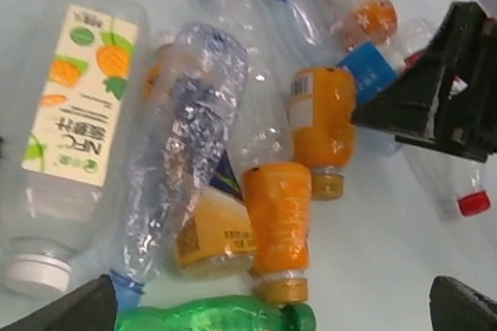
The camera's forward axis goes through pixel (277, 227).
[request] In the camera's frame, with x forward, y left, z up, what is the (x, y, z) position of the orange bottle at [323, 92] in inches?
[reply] (19.4, -1.6, 4.8)
